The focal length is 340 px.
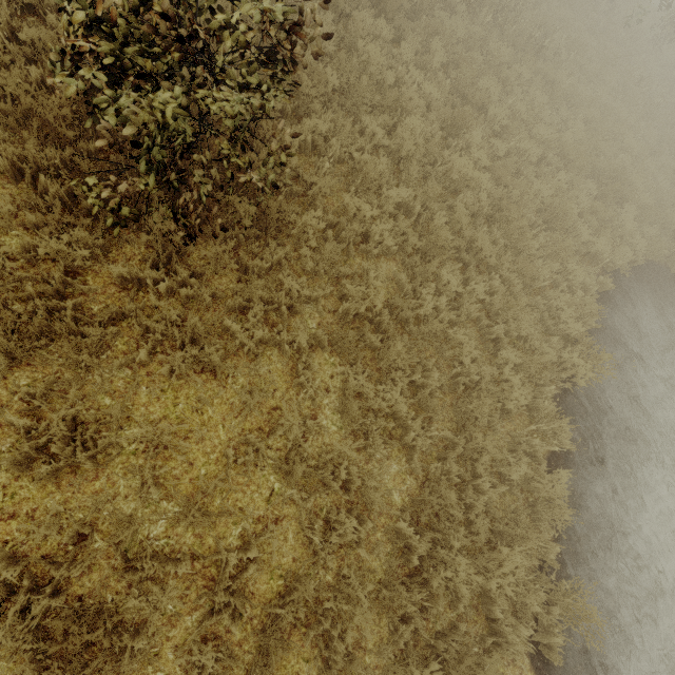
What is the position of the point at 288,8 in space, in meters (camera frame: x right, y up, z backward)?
(-0.40, 2.71, -2.78)

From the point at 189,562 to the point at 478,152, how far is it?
28.1 ft

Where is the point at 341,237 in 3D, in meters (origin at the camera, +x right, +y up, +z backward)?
(0.06, 1.57, -5.31)

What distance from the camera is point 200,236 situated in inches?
179

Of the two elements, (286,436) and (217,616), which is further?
(286,436)

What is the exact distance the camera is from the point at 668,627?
558 cm

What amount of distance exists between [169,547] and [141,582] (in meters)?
0.32

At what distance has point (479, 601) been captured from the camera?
4.30 m

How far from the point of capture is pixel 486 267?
22.2 ft

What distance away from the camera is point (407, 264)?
5777 mm

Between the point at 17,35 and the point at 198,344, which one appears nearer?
the point at 198,344

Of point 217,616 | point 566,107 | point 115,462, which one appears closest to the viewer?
point 217,616

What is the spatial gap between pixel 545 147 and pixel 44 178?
35.2ft

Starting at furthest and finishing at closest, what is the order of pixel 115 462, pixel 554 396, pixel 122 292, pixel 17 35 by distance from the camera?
pixel 554 396
pixel 17 35
pixel 122 292
pixel 115 462

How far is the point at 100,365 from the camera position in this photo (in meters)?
3.23

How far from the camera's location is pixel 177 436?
3.63 meters

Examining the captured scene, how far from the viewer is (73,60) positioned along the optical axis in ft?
9.82

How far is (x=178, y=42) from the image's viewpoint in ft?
9.25

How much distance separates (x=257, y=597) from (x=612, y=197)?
12103 mm

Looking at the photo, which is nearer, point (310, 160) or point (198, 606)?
point (198, 606)

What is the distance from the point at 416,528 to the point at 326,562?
119cm

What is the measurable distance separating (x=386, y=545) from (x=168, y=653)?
7.83 feet

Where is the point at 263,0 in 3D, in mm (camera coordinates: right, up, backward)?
(-611, 2771, -2775)
